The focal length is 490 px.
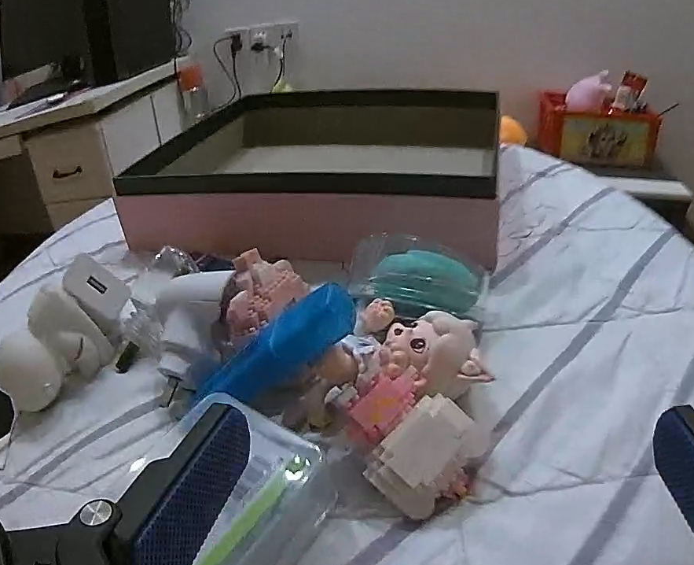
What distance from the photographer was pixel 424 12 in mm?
1246

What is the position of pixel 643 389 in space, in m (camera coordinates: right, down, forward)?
(0.132, 0.050, 0.186)

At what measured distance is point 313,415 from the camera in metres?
0.19

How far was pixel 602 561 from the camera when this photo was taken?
127 mm

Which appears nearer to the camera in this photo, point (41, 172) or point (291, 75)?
point (41, 172)

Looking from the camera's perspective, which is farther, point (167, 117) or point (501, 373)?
point (167, 117)

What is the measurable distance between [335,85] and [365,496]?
56.31 inches

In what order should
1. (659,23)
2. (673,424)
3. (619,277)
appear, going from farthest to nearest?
(659,23) > (619,277) > (673,424)

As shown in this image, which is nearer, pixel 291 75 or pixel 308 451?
pixel 308 451

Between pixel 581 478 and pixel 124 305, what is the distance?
0.814 feet

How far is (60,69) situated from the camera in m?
1.43

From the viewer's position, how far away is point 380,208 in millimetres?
283

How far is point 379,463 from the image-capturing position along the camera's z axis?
0.536ft

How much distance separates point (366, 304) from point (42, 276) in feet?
0.94

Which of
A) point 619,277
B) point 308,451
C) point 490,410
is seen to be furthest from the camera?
point 619,277

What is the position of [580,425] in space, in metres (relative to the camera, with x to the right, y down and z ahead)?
(0.095, 0.061, 0.178)

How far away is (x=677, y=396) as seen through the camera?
0.582ft

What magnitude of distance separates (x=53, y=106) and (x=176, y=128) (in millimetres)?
423

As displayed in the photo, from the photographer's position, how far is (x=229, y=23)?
1365mm

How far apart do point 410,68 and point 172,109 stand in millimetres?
736

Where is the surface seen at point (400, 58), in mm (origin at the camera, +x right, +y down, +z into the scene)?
(138, -669, 1339)

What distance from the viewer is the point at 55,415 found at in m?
0.22

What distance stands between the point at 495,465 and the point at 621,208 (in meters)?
0.26
